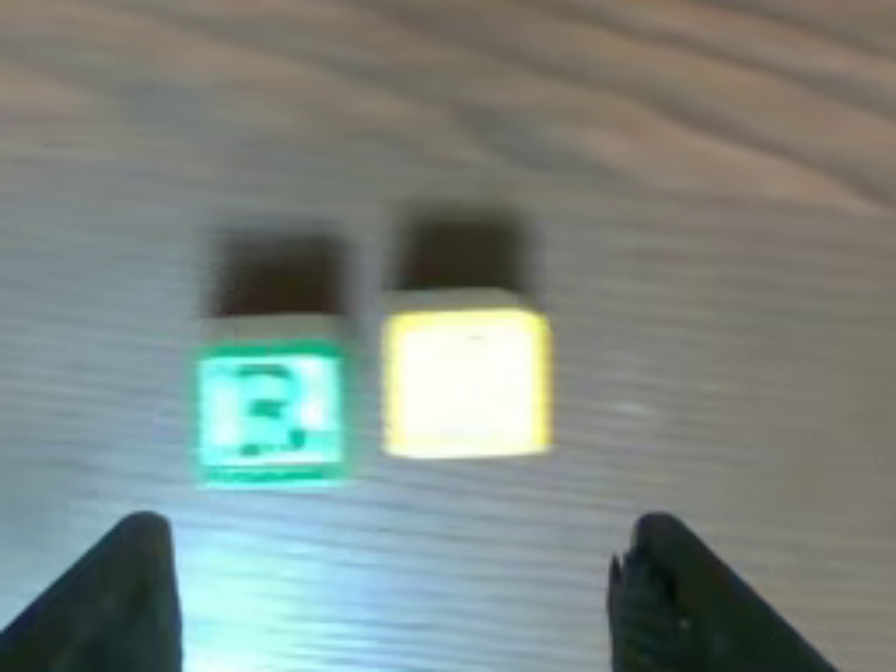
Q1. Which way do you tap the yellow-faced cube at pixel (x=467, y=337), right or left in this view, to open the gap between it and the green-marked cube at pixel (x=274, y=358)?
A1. Right.

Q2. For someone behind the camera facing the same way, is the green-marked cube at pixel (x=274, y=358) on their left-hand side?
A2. Yes.

